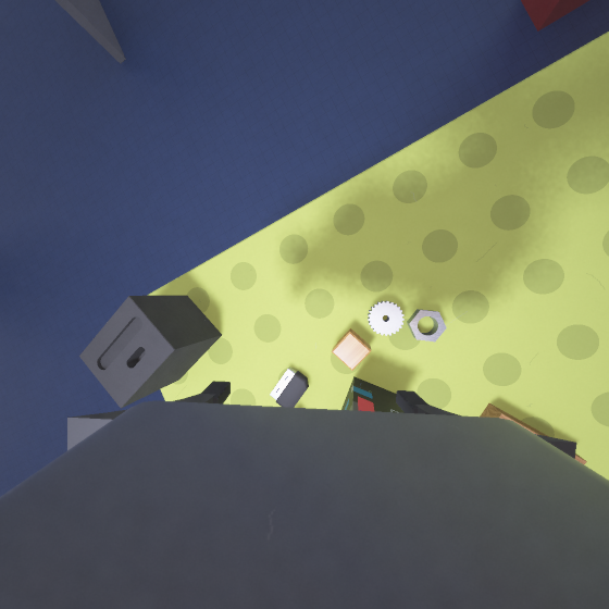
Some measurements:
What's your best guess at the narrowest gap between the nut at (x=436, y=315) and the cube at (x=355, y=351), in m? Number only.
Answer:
0.038
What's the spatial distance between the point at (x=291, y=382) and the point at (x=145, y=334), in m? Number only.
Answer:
0.133
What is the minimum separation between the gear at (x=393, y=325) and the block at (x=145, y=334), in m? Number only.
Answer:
0.151
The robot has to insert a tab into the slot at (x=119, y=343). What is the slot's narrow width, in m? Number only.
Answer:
0.012
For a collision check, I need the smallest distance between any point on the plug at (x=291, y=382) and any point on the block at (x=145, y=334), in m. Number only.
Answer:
0.078
